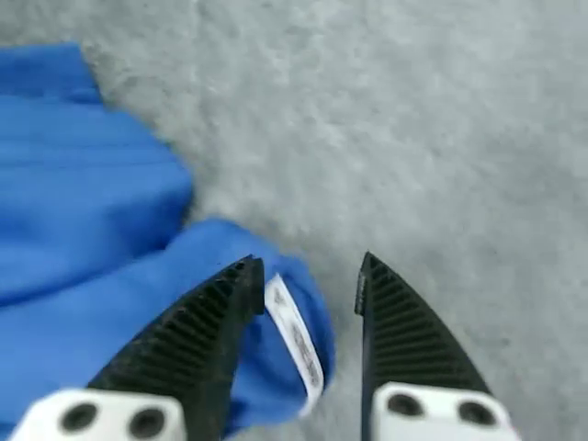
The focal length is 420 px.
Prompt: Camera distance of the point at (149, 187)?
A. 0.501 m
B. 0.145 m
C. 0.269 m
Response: B. 0.145 m

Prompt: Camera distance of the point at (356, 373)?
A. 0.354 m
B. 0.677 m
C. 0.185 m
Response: C. 0.185 m

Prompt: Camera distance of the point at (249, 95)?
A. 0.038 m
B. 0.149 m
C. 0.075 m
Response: B. 0.149 m

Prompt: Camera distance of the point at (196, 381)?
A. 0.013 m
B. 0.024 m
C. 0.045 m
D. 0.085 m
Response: D. 0.085 m

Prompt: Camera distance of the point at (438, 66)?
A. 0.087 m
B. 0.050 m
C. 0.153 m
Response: C. 0.153 m

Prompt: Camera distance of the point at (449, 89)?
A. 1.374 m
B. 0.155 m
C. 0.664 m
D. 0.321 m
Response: B. 0.155 m

